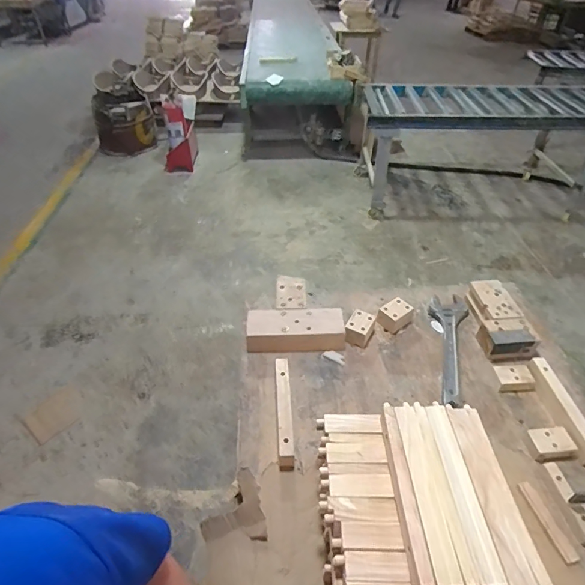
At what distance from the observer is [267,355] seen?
3.156 ft

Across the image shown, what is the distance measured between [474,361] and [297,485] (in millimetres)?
494

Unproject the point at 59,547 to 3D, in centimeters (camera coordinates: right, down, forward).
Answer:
(-13.6, 14.9, 23.7)

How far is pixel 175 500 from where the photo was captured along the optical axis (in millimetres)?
1490

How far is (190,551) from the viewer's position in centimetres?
131.3

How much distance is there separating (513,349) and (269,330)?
560mm

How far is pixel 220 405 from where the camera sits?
5.691ft

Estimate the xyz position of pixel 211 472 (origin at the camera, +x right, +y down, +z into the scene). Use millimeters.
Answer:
(-321, 715, 1605)

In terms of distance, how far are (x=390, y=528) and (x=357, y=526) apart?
47 millimetres

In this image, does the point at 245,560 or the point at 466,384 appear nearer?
the point at 245,560

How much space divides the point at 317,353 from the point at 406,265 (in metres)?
1.710

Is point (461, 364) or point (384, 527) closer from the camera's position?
point (384, 527)

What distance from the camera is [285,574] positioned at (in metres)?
0.625

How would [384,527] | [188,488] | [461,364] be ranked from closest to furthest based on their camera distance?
[384,527]
[461,364]
[188,488]

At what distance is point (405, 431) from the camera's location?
641 millimetres

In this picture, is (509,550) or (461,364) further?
(461,364)

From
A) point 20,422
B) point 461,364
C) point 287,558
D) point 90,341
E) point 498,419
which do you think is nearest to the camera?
point 287,558

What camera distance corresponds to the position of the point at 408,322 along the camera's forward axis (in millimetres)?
1043

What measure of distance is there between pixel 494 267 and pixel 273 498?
2158 millimetres

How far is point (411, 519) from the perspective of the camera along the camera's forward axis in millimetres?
552

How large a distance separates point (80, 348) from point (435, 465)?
6.114 feet

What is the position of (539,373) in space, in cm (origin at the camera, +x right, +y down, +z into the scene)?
(54.2, 17.8, 88.5)

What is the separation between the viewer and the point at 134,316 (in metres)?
2.092
